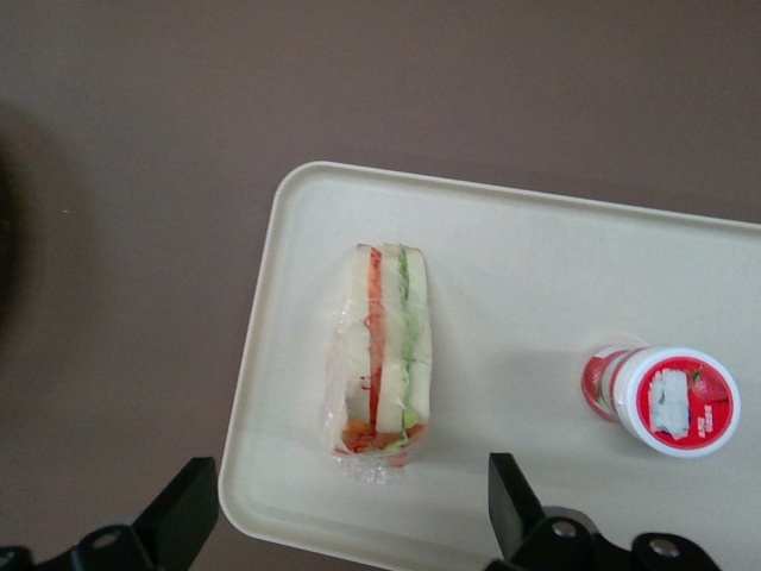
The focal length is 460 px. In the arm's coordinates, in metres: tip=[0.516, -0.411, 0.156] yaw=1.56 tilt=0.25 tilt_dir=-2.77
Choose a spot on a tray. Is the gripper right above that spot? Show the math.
Tray: pixel (511, 249)
Where the gripper would land: (373, 402)
Error right in the picture ≈ 0.088 m
Error up in the picture ≈ 0.091 m
Picture right, in the arm's axes = (cos(yaw), sin(yaw)) = (cos(1.56), sin(1.56)) = (0.011, 1.000)
Picture up, in the arm's axes = (-sin(yaw), cos(yaw)) = (-1.000, 0.011)
Move = error right × picture right + error up × picture up = 0.088 × (0.011, 1.000) + 0.091 × (-1.000, 0.011) = (-0.090, 0.089) m
New position = tip + move = (0.516, -0.411) + (-0.090, 0.089) = (0.426, -0.322) m
Length of the move = √((-0.090)² + 0.089²) = 0.127 m
Lined up (within 0.02 m)? 0.127 ≥ 0.02, so no
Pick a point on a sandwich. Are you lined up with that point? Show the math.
Sandwich: pixel (383, 353)
Where the gripper would land: (373, 402)
Error right in the picture ≈ 0.005 m
Error up in the picture ≈ 0.025 m
Picture right, in the arm's axes = (cos(yaw), sin(yaw)) = (cos(1.56), sin(1.56)) = (0.011, 1.000)
Picture up, in the arm's axes = (-sin(yaw), cos(yaw)) = (-1.000, 0.011)
Move = error right × picture right + error up × picture up = 0.005 × (0.011, 1.000) + 0.025 × (-1.000, 0.011) = (-0.025, 0.005) m
New position = tip + move = (0.516, -0.411) + (-0.025, 0.005) = (0.491, -0.406) m
Length of the move = √((-0.025)² + 0.005²) = 0.025 m
Lined up (within 0.02 m)? 0.025 ≥ 0.02, so no
